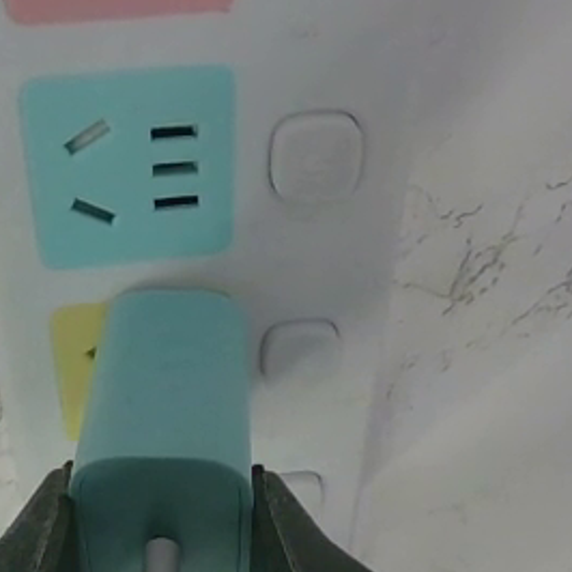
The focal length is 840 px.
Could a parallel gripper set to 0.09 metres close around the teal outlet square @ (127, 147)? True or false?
True.
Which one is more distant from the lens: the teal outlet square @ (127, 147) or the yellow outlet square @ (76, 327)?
The yellow outlet square, I'd say.
